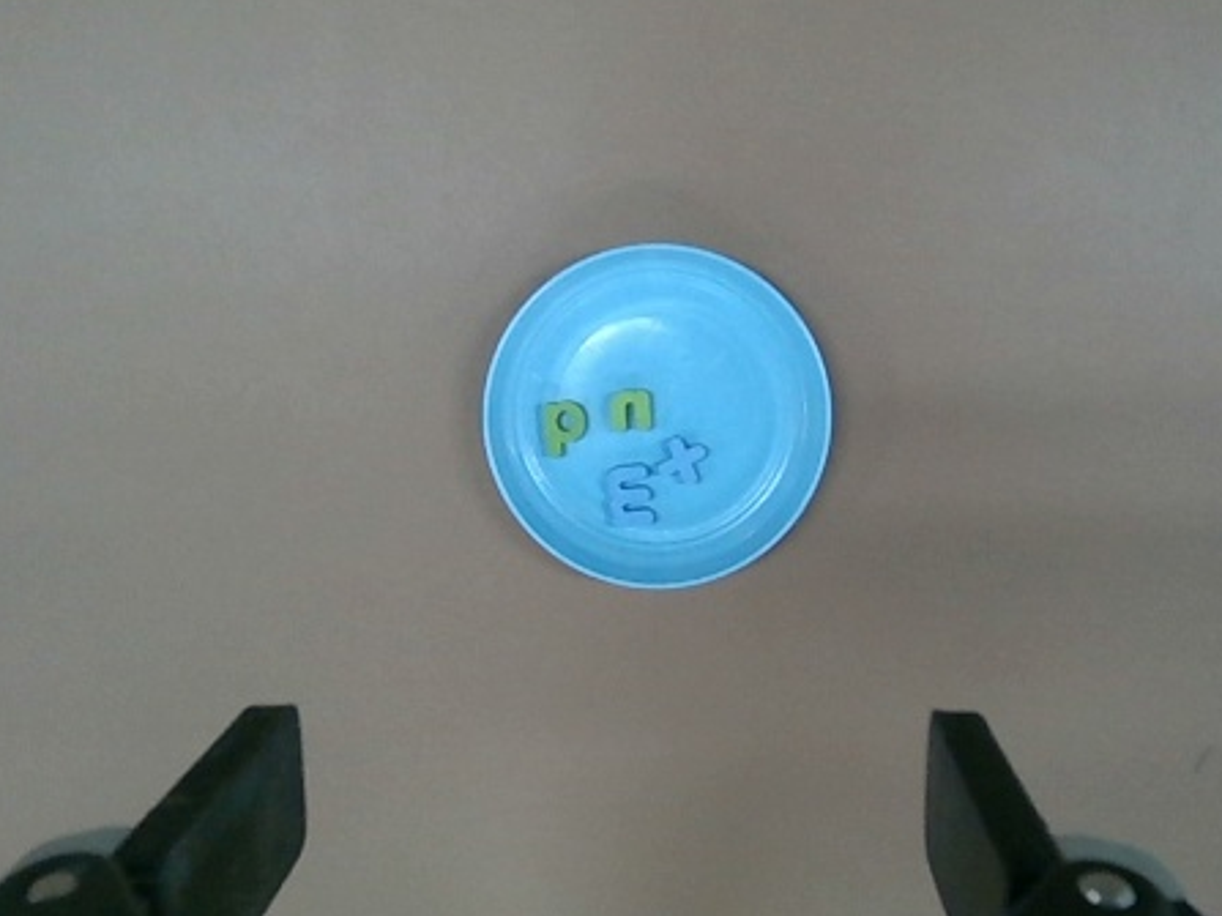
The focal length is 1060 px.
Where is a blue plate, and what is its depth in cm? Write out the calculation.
Pixel: (657, 392)
Edge pixels: (485, 415), (829, 415)
Size in pixels = 829 - 485 = 344 px
True size ≈ 19.9 cm
Depth = focal length · true size / size in pixels = 1060 · 19.9 / 344 = 61.3 cm
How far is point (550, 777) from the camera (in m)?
0.653
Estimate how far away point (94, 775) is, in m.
0.645
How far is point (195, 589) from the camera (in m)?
0.637
